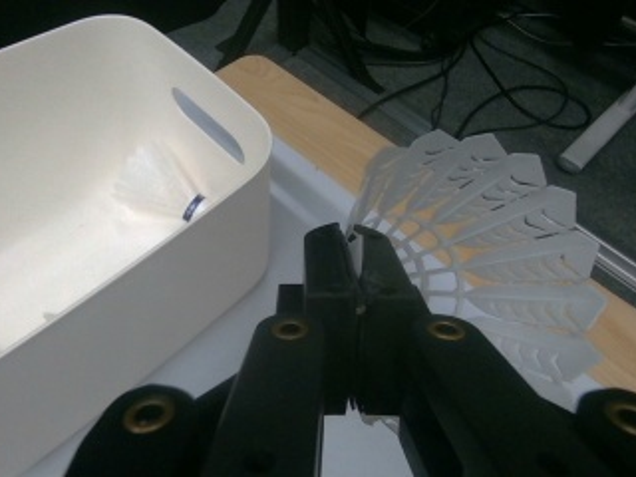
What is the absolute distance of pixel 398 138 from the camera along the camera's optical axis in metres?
1.33

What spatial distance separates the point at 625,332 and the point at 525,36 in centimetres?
158.5

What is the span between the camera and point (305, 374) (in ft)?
0.21

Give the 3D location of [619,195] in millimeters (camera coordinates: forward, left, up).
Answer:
(1250, -849, 121)

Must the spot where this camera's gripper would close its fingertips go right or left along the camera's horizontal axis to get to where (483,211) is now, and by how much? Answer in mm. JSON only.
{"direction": "right", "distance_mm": 55}

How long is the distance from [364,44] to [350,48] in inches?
3.60

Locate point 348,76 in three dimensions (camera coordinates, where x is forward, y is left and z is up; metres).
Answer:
(1.456, -0.102, 0.545)

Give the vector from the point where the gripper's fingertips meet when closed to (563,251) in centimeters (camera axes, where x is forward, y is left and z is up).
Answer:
(2.9, -7.5, 0.2)

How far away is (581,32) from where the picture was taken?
4.616 feet

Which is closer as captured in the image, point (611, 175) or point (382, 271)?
point (382, 271)

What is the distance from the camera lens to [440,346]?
0.224ft

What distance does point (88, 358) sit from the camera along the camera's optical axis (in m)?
0.22

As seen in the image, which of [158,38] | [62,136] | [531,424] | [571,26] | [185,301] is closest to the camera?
[531,424]

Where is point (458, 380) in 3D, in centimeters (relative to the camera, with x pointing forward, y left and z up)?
(6.1, -2.0, -2.0)

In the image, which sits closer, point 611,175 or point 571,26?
point 611,175

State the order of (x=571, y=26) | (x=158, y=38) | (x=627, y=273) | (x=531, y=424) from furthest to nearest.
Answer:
(x=571, y=26)
(x=627, y=273)
(x=158, y=38)
(x=531, y=424)

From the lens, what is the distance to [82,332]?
19.5 cm

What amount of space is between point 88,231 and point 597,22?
155.4 cm

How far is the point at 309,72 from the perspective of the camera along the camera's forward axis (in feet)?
4.79

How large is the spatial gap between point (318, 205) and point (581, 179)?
1.17 metres

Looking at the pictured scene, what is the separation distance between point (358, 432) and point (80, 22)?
1.092 feet

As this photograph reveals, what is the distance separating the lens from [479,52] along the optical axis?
5.145ft

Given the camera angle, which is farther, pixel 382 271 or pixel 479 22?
pixel 479 22

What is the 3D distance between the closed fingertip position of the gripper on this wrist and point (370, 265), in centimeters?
2.1

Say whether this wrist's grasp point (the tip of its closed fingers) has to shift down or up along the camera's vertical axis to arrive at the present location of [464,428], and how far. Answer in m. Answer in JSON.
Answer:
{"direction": "down", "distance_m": 0.017}

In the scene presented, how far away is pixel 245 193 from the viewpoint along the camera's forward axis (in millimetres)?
225

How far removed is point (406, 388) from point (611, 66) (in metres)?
1.91
